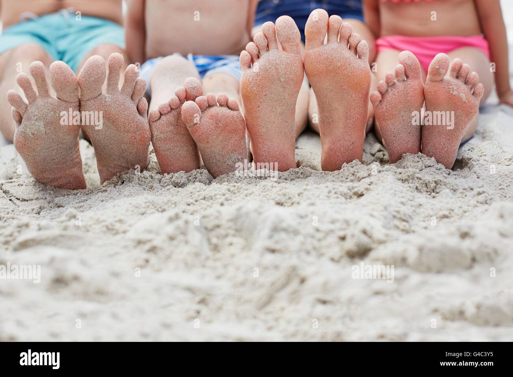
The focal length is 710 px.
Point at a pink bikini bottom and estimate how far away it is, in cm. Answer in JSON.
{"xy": [431, 45], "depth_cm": 146.2}
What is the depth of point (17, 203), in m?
1.09
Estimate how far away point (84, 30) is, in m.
1.57
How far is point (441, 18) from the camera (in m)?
1.47
